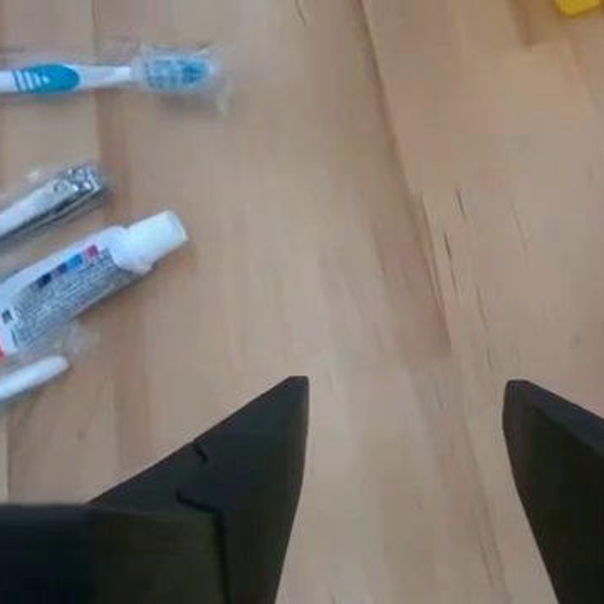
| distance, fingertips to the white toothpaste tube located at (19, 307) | 19.6 cm |
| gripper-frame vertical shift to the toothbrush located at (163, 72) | 6.8 cm up |
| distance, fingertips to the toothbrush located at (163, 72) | 21.2 cm |
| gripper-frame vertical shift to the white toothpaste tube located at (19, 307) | 2.5 cm down |
